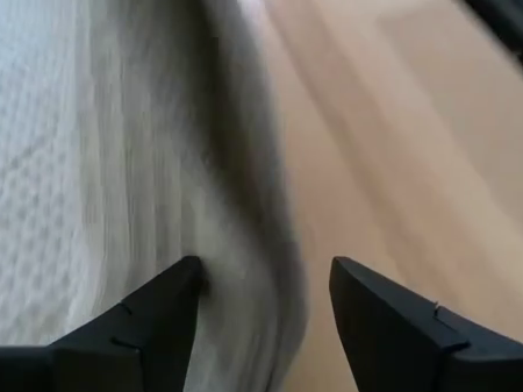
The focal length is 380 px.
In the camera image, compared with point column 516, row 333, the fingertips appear higher.
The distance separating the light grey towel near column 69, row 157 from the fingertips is 10.3cm.
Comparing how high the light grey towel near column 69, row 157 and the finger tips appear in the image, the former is higher.
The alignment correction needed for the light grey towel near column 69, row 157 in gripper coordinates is 8.0cm left and 2.3cm up.
